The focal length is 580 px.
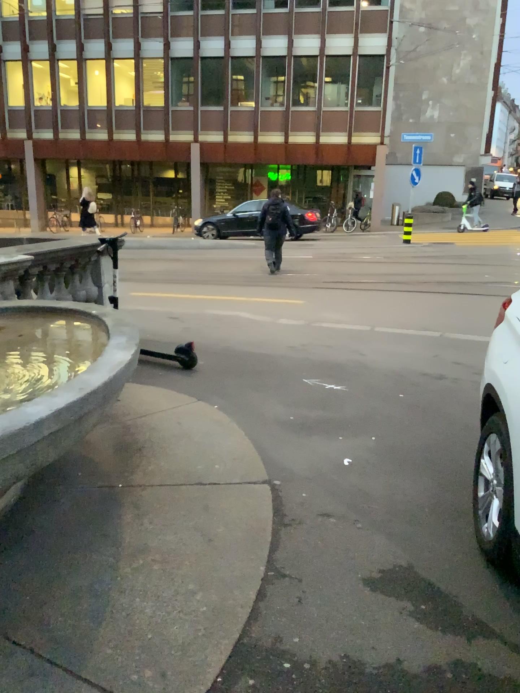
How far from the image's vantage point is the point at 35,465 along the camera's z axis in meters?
2.20

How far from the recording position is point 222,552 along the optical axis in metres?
2.56

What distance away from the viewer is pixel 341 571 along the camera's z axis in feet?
8.07

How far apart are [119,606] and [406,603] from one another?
3.66ft

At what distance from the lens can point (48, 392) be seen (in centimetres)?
222

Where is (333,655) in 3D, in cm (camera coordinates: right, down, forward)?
(26, 110, 201)

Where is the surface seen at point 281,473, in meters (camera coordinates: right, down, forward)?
(0.13, 0.77, 3.30)

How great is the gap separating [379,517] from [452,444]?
3.39 feet

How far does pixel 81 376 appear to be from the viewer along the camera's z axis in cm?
239

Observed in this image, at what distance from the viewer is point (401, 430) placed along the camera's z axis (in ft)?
12.7

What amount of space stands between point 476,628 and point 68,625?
4.95 ft

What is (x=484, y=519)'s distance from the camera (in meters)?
2.62

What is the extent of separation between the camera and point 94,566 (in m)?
2.43

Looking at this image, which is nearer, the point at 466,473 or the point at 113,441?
the point at 466,473

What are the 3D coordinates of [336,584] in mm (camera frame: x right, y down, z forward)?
(316, 1010, 2371)

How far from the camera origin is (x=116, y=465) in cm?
330

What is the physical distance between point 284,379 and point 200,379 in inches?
27.9

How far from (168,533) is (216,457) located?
834 mm

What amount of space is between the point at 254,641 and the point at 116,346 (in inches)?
58.6
